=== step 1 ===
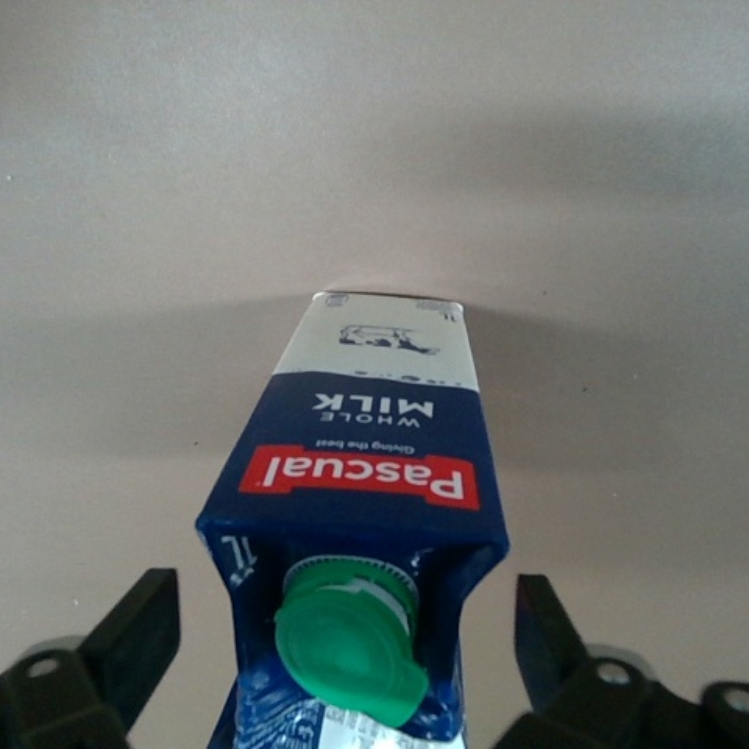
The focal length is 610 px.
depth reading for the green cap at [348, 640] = 12.4 centimeters
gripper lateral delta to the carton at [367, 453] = right by 0.6 centimeters
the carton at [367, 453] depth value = 15.9 centimeters
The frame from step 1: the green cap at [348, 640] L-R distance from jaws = right by 0.3 centimeters
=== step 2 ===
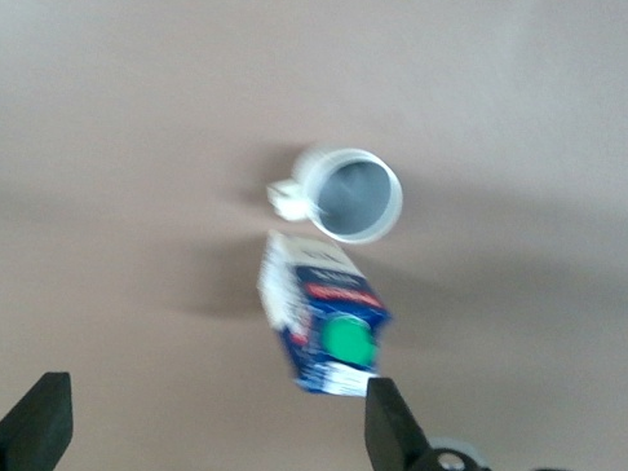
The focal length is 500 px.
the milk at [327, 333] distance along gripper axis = 21.1 centimeters
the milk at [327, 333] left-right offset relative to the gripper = right by 6.8 centimeters
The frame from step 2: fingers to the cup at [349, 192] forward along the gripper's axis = 38.5 centimeters
